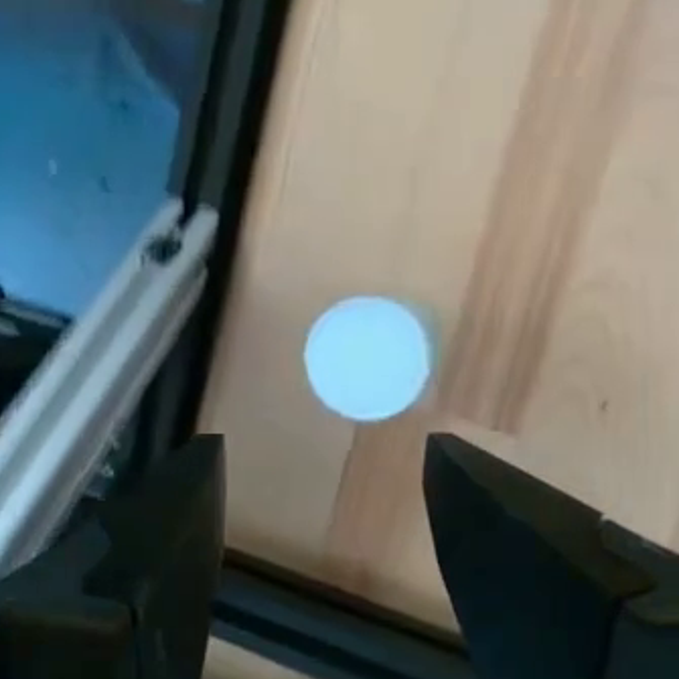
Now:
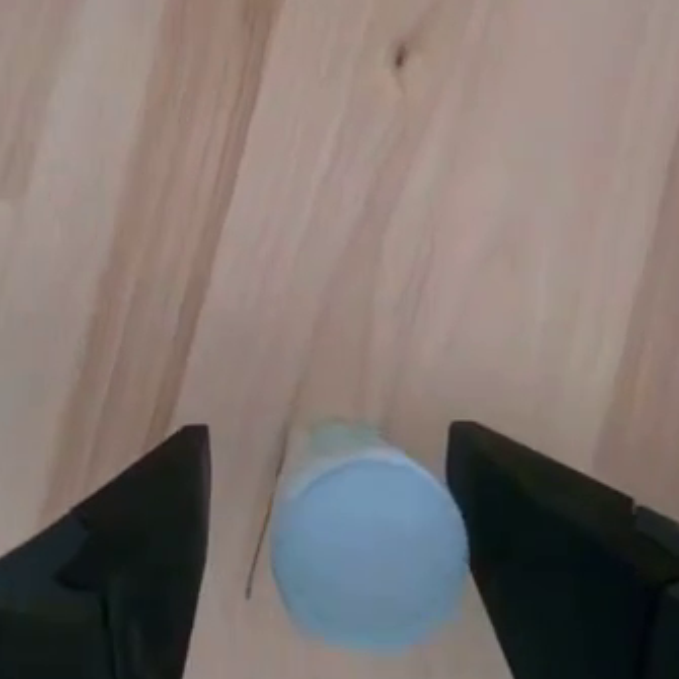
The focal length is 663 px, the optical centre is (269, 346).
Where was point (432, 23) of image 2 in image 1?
out of view
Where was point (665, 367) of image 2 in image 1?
out of view
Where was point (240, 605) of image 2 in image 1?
out of view
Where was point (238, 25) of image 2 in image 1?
out of view
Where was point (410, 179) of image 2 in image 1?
out of view
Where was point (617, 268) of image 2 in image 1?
out of view
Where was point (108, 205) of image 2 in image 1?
out of view
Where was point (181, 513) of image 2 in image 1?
on the gripper
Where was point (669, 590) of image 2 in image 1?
on the gripper
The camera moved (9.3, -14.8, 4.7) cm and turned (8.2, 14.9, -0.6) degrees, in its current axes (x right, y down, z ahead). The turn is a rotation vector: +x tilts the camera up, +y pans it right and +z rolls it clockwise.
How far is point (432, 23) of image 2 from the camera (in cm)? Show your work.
Same point in image 1: out of view, so can't triangulate
Depth by eye ≈ 14.6 cm
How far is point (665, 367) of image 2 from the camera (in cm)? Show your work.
Same point in image 1: out of view, so can't triangulate
Depth by eye ≈ 14.3 cm
